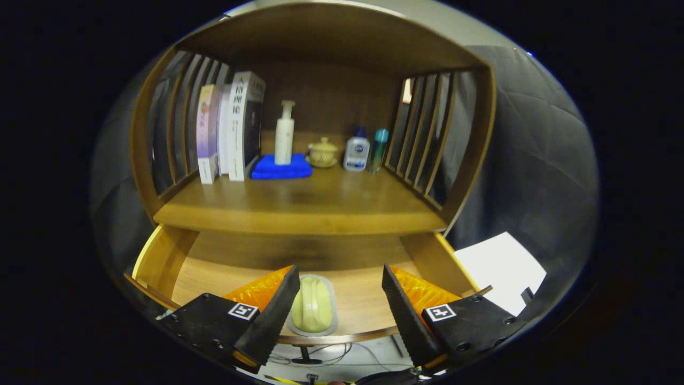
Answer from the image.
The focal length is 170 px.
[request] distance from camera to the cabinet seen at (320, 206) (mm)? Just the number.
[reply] 274
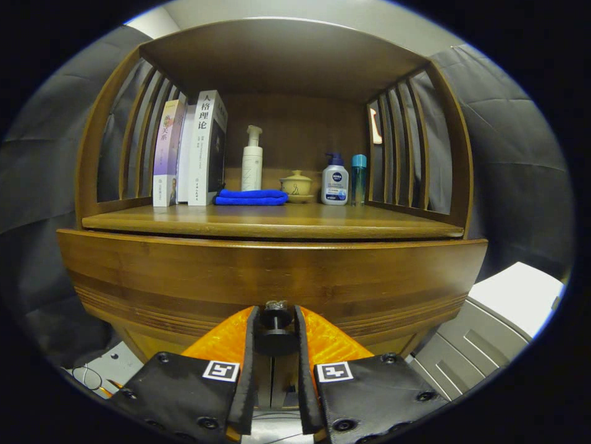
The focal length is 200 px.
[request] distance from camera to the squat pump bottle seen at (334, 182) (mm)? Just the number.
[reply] 432
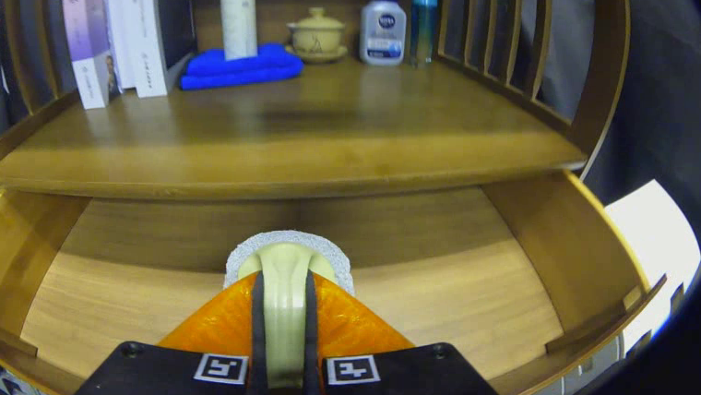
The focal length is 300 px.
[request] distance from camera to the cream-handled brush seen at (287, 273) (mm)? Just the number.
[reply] 136
